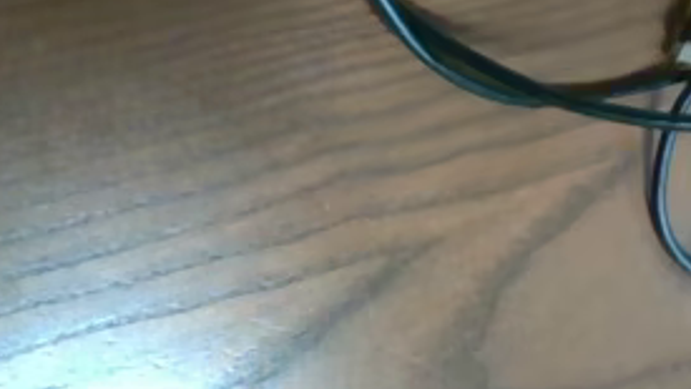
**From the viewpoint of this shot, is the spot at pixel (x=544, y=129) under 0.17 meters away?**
no

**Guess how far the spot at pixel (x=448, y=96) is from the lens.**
0.229 meters

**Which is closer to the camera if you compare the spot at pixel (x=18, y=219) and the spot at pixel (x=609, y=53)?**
the spot at pixel (x=18, y=219)

